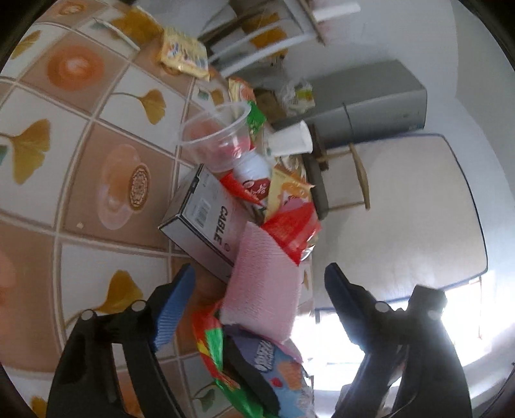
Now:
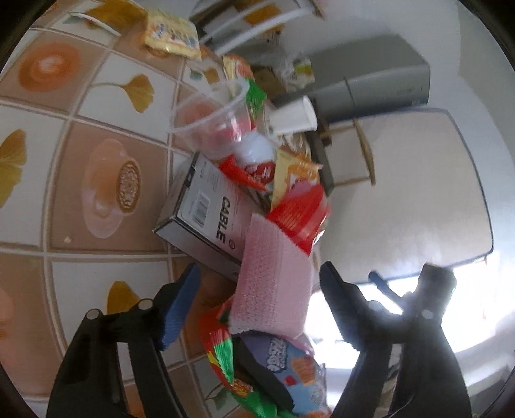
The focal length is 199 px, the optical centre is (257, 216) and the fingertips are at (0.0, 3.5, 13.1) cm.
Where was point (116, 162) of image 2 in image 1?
[130, 165]
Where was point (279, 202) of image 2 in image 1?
[272, 215]
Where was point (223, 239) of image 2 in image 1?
[220, 241]
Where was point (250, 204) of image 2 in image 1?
[245, 215]
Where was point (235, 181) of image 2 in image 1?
[233, 194]
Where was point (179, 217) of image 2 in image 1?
[183, 216]
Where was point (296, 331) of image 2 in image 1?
[284, 335]
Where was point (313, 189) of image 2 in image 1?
[304, 206]
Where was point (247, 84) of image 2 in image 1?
[249, 107]
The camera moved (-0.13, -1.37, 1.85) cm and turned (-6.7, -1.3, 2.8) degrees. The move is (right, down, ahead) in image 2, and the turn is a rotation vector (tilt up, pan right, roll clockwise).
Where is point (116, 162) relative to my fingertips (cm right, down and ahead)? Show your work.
In image 1: (130, 165)
Lens distortion: too large to triangulate
Depth ≈ 11.8 cm
Right of the camera ≈ -10.7 cm
Down from the camera ≈ -4.1 cm
From the fingertips = (right, down, depth) - fingertips = (-10.7, -4.1, 11.8) - (0.0, 3.5, 13.1) = (-10.7, -7.6, -1.3) cm
Between the fingers? no
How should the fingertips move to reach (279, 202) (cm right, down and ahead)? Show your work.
In image 1: (272, 215)
Lens distortion: small
Corrected for the turn = (272, 215) rotated by (6.7, 1.3, -2.8) degrees = (276, 191)
Shift in y = 191 - 202 = -11 px
Pixels from centre = 191 - 216 = -25 px
Depth = (focal length × move down - pixels from centre × move ahead) / shift = (199 × (-1.37) - (-25) × 1.85) / (-11) = (-272.63 - (-46.25)) / (-11) = -226.38 / (-11) = 20.6 cm
Right of the camera = (x - centre x) × depth / focal length = (279 - 257) × 20.6 / 199 = 2.3 cm
Down from the camera = (y - centre y) × depth / focal length = (202 - 216) × 20.6 / 199 = -1.4 cm
From the fingertips = (right, down, depth) - fingertips = (2.3, -1.4, 20.6) - (0.0, 3.5, 13.1) = (2.3, -4.9, 7.5) cm
Between the fingers? no
